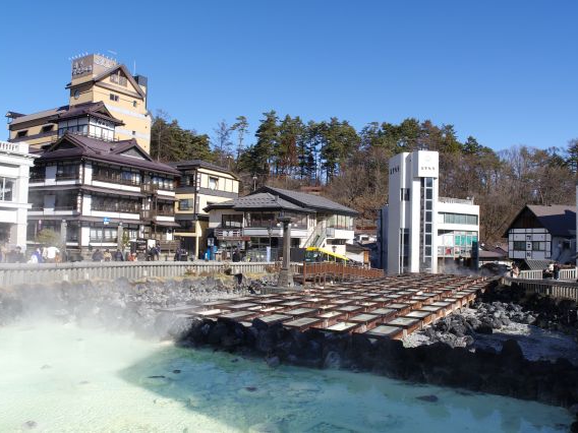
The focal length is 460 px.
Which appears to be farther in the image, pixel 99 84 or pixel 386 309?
pixel 99 84

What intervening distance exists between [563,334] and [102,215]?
32.9 meters

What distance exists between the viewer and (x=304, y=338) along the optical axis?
1218cm

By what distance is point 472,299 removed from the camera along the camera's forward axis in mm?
25923

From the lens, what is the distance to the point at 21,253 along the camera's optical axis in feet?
84.2

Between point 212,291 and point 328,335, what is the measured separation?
16345 mm

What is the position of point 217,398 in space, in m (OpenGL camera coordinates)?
(-1.50, -3.83, -9.52)

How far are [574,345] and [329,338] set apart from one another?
10.9 m

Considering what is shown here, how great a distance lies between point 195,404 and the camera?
9202mm

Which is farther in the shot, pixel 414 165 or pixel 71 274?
pixel 414 165

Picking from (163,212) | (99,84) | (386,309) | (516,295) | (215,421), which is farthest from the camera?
(99,84)

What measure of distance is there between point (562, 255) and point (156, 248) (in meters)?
40.2

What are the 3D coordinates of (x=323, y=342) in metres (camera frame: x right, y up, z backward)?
(0.90, -3.32, -12.04)

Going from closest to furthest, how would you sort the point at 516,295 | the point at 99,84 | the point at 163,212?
the point at 516,295 → the point at 163,212 → the point at 99,84

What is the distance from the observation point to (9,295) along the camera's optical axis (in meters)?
18.6

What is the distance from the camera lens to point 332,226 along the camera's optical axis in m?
46.5

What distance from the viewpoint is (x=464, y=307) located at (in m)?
24.1

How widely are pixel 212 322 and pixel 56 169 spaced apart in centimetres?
3014

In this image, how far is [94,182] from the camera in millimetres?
37133

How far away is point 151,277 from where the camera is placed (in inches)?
1059

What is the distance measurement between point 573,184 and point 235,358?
64.3 metres

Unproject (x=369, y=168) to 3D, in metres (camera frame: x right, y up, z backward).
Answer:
(11.58, 6.92, -65.35)

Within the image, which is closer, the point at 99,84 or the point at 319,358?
the point at 319,358
